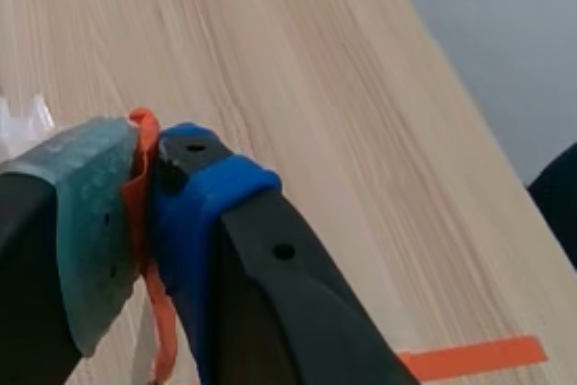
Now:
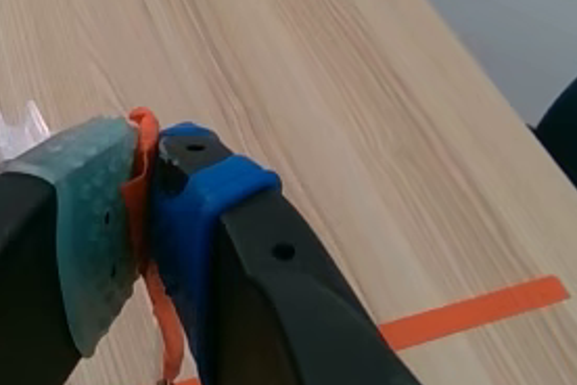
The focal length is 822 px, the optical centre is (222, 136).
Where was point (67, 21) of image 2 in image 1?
[80, 18]
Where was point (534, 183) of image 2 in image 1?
[523, 241]
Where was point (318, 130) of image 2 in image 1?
[317, 161]
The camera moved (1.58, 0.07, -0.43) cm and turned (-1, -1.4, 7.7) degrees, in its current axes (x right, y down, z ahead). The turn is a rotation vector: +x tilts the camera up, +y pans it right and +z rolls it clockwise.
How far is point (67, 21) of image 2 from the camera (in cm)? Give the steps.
Match in image 1: (80, 18)
Lens distortion: small
With the camera's turn undone = (80, 18) rotated by (1, 1.4, -7.7) degrees = (85, 23)
Parallax in x = 85 - 67 = 18 px
Pixels from centre = 85 - 222 = -137 px
Depth = (focal length * move right - pixels from centre * move ahead) / parallax = (822 * 1.58 - (-137) * (-0.43)) / 18 = (1298.76 - 58.91) / 18 = 1239.85 / 18 = 68.9 cm
